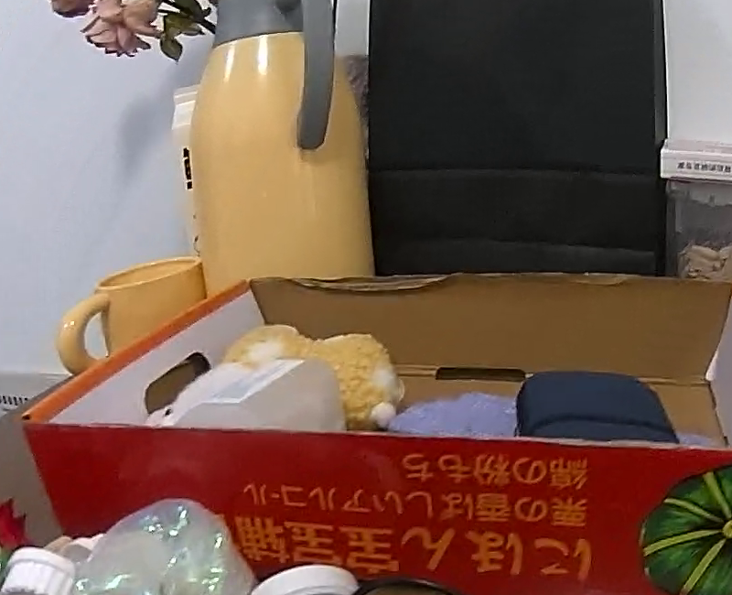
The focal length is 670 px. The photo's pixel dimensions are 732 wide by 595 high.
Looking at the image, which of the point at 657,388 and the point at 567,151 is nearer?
the point at 657,388

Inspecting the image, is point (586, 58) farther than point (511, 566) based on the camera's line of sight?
Yes

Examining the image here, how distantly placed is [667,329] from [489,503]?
237mm

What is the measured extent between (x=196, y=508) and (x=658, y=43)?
1.542ft

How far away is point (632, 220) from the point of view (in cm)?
50.7

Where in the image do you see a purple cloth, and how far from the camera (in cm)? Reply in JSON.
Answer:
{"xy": [456, 412], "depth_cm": 33.5}

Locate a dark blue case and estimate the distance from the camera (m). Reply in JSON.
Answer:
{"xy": [592, 405], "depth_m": 0.281}

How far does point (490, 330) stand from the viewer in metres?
0.43

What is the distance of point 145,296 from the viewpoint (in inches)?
20.65

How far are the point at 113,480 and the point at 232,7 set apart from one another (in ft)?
1.24

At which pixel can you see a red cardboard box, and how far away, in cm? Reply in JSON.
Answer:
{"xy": [446, 531], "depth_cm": 21.7}

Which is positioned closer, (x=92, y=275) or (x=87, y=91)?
(x=87, y=91)

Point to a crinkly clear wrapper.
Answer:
(163, 588)

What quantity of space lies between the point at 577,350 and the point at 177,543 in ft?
0.96

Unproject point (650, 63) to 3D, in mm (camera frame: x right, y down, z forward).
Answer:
(201, -188, 467)

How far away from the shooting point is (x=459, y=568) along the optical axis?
0.22 meters

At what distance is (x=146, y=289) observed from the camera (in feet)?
1.72

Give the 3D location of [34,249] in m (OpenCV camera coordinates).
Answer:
(-0.564, -0.111, 1.065)

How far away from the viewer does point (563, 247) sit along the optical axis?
1.775ft

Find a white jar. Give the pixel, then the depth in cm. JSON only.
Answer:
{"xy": [39, 588], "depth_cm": 20.2}

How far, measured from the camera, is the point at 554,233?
54.3cm

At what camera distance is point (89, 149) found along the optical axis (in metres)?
0.94
